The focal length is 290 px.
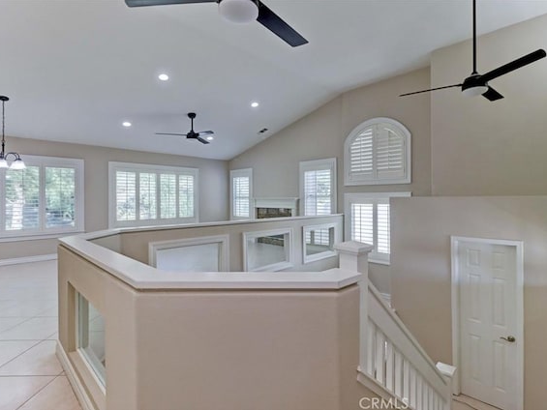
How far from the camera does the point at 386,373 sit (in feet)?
5.63

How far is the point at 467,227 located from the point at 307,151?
4.28 metres

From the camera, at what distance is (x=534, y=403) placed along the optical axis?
3432 mm

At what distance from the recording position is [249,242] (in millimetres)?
4763

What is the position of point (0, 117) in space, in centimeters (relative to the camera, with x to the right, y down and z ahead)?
(-493, -159, 545)

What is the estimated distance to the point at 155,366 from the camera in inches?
47.3

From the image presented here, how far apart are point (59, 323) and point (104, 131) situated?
513 centimetres

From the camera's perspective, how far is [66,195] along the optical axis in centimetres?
672

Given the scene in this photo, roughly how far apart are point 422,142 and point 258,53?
10.9 ft

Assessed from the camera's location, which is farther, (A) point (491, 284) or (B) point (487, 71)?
(B) point (487, 71)

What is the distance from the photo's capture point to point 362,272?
1.33 metres

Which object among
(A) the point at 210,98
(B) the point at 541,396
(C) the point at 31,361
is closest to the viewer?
(C) the point at 31,361

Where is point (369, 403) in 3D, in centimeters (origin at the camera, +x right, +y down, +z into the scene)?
(45, 93, 137)

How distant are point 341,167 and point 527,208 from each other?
366cm

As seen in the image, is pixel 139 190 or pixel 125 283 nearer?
pixel 125 283

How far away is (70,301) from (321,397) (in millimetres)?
2104

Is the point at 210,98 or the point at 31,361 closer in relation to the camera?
the point at 31,361

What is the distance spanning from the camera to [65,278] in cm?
237

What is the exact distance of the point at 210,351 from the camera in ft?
3.88

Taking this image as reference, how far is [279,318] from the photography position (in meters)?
1.18

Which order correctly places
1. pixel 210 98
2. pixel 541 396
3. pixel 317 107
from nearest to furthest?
1. pixel 541 396
2. pixel 210 98
3. pixel 317 107

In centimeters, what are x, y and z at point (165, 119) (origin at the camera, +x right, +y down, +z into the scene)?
(-233, -185, 641)

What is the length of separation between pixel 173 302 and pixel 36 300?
160 inches
